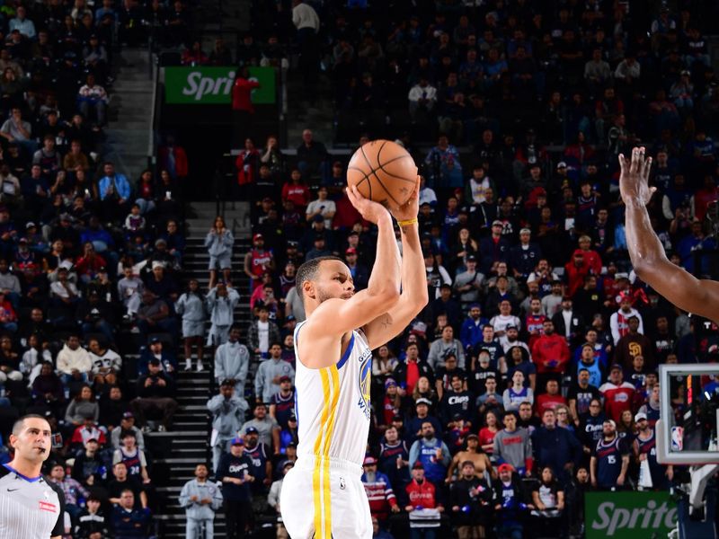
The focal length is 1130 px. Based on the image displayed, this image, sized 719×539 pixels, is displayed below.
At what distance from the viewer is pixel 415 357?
696 inches

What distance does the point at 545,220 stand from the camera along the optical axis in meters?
20.8

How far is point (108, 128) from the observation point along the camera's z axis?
25625 mm

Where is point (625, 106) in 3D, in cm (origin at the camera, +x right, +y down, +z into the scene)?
(589, -360, 2498)

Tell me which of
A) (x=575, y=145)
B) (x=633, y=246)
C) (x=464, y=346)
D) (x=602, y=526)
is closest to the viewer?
(x=633, y=246)

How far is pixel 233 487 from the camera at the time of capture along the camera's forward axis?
16.0 m

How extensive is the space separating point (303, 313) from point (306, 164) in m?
5.04

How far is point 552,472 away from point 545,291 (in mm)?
4243

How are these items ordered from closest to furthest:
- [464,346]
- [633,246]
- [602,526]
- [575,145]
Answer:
[633,246] → [602,526] → [464,346] → [575,145]

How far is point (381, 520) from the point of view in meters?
15.6

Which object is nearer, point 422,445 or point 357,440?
point 357,440

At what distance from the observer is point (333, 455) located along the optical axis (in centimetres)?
600

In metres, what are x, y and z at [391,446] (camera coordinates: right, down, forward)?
(0.47, 2.58, 16.55)

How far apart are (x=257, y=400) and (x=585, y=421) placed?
5050 mm

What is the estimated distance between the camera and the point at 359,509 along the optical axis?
5.90m

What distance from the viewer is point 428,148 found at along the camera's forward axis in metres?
24.6

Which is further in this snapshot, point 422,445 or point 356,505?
point 422,445

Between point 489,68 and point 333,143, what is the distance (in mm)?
3845

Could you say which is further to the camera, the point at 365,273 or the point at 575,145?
the point at 575,145

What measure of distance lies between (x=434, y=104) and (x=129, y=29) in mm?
7667

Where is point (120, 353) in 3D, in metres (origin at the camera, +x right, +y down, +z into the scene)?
(-4.13, 1.45, 19.56)

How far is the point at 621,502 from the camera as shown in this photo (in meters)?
15.2

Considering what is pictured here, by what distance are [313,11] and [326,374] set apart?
68.9 feet
